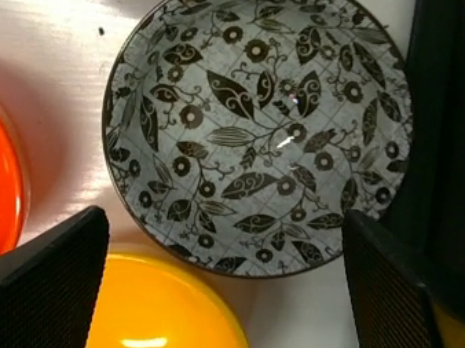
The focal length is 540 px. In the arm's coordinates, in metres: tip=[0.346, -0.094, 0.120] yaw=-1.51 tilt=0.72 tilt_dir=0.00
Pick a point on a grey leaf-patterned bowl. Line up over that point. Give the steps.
Grey leaf-patterned bowl: pixel (256, 109)
Going straight down, the gripper lands at: (221, 158)
Error right in the picture: about 0.015 m
Error up in the picture: about 0.022 m
Picture right, in the arm's axes = (cos(yaw), sin(yaw)) = (cos(-1.51), sin(-1.51)) = (0.061, -0.998)
Picture up, in the arm's axes = (-sin(yaw), cos(yaw)) = (0.998, 0.061)
Move = error right * picture right + error up * picture up = 0.015 * (0.061, -0.998) + 0.022 * (0.998, 0.061) = (0.023, -0.014) m
Goal = tip + move = (0.346, -0.094) + (0.023, -0.014) = (0.369, -0.108) m
Distance to move = sqrt(0.023^2 + (-0.014)^2) = 0.027 m
Already lined up (within 0.02 m)? 0.027 >= 0.02, so no
